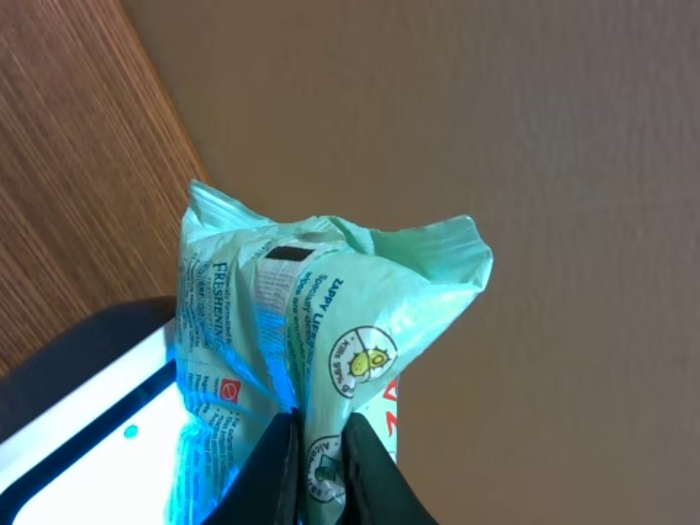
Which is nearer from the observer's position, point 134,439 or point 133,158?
point 134,439

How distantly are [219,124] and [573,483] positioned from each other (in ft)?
0.91

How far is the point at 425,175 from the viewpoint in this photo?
20.9 centimetres

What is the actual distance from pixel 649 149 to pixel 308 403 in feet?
0.51

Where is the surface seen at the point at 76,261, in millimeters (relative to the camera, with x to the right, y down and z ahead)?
(-113, 0, 187)

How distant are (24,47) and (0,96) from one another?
24 mm

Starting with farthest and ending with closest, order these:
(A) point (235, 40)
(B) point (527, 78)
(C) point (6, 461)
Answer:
(A) point (235, 40) → (B) point (527, 78) → (C) point (6, 461)

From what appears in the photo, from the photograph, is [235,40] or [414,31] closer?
[414,31]

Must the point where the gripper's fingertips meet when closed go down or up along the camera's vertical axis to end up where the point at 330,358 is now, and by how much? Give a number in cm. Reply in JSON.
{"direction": "up", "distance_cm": 1.8}

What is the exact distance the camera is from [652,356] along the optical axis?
212 mm

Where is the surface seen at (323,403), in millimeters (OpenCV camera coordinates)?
(-5, 24, 82)

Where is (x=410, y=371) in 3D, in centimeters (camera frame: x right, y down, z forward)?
(3.5, 6.4, 28.1)

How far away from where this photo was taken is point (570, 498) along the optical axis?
0.932ft

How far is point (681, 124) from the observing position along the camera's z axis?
162 millimetres

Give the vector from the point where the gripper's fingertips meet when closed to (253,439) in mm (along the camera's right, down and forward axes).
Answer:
(-16, 5, 10)

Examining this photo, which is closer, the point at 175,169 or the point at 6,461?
the point at 6,461

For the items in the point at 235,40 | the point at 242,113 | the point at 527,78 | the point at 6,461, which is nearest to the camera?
the point at 6,461

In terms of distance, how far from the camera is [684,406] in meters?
0.22

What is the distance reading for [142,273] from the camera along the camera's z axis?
0.21 meters

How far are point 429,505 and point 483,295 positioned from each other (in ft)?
0.67

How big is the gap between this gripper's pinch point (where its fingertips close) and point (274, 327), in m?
0.02

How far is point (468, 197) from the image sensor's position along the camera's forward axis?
20.6 centimetres

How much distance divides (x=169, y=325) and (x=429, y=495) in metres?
0.28

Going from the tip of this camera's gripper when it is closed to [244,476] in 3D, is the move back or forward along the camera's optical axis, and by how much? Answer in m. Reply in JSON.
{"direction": "back", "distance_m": 0.029}

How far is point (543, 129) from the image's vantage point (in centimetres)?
17.9

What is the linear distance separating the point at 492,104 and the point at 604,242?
71 millimetres

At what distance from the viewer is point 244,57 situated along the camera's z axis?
8.32 inches
